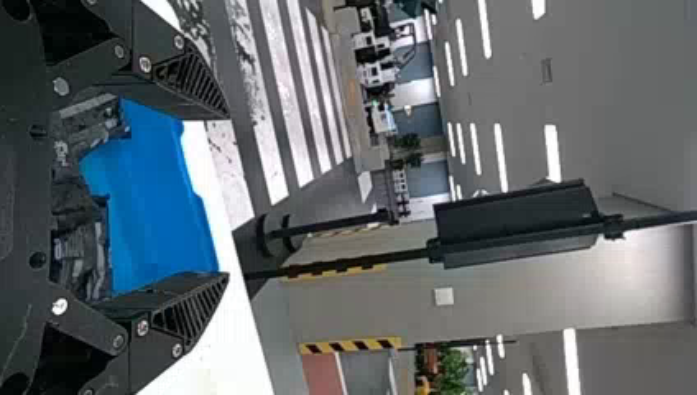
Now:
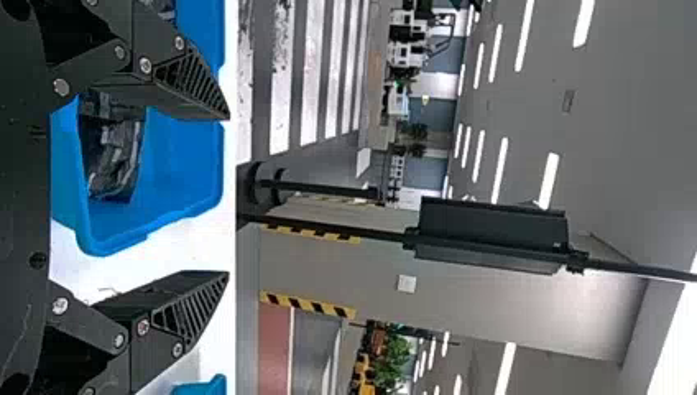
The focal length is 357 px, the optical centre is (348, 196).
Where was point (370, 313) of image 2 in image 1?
[416, 337]
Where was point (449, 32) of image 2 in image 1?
[412, 40]
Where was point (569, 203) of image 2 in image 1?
[580, 168]
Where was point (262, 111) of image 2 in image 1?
[252, 165]
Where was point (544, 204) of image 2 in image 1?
[557, 177]
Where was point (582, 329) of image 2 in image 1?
[640, 294]
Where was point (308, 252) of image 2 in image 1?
[335, 292]
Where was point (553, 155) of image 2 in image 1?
[549, 126]
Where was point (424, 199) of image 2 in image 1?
[437, 207]
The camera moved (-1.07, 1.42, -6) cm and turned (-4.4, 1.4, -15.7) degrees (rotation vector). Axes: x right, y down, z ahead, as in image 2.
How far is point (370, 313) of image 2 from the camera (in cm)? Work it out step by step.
In image 1: (416, 337)
Lens distortion: small
With the camera's turn undone = (416, 337) rotated by (4.4, -1.4, 15.7) degrees = (370, 318)
Shift in y = 318 - 313 = 5 px, too small to triangulate
Depth by eye ≈ 274.6 cm
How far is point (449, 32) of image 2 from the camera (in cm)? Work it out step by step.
In image 1: (412, 40)
Lens distortion: small
With the camera's turn undone = (412, 40) rotated by (4.4, -1.4, 15.7) degrees = (450, 31)
Shift in x = 450 - 449 = 1 px, too small to triangulate
Depth by eye ≈ 1195.8 cm
